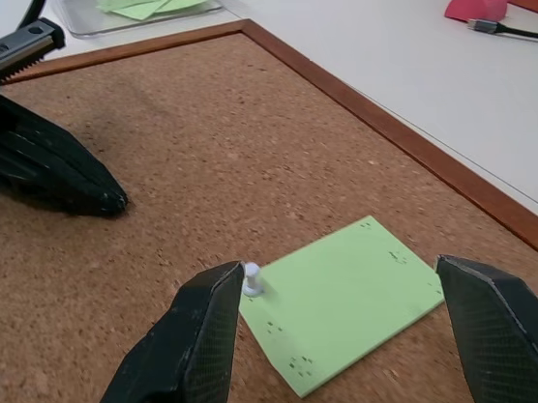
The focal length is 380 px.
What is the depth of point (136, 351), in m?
0.065
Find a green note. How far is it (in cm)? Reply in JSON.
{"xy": [340, 299], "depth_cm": 14.7}
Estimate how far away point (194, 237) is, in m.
0.164
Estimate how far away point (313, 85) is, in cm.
25.6
